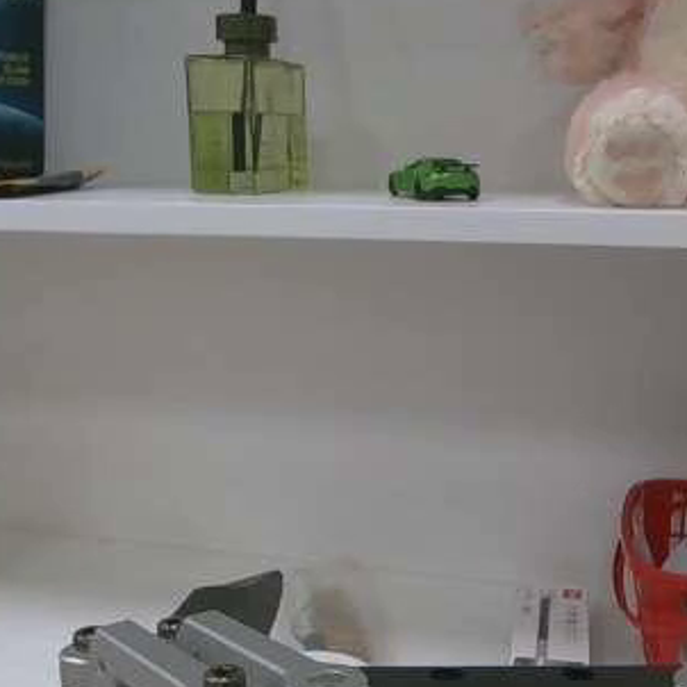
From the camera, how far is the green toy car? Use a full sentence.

Measured from the camera, the green toy car is 20.7 in away.

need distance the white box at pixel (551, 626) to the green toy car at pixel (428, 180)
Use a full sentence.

The actual distance between the white box at pixel (551, 626) and the green toy car at pixel (428, 180) is close to 14.0 in.

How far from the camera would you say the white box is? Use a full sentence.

The distance from the camera to the white box is 26.9 in.

